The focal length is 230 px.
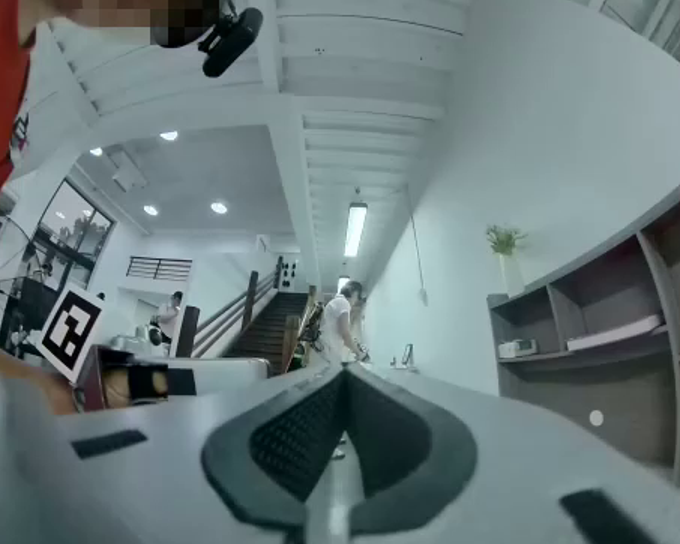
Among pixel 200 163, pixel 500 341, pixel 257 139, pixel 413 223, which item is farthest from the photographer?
pixel 200 163

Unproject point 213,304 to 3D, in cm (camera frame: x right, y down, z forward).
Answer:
(-205.7, 54.9, 343.8)

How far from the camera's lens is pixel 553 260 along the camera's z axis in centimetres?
62.7

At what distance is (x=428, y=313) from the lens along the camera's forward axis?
5.820ft

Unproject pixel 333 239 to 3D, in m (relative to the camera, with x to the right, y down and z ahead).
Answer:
(-0.096, -0.511, 3.549)

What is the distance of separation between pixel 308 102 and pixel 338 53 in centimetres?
41.4

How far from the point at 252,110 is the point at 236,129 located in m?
1.317

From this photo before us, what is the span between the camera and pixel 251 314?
468.1cm

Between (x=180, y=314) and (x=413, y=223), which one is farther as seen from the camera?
(x=180, y=314)

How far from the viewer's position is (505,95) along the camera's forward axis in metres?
0.742

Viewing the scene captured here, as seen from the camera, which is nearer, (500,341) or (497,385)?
(500,341)

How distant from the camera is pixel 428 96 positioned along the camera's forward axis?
1.345 m

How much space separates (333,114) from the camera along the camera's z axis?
163.2cm

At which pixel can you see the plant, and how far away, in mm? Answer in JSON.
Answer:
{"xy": [503, 241], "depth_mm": 783}

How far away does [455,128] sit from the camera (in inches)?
49.29

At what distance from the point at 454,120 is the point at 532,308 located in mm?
1294

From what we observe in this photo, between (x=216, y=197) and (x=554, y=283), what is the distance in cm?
435.9

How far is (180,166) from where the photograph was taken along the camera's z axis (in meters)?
2.911
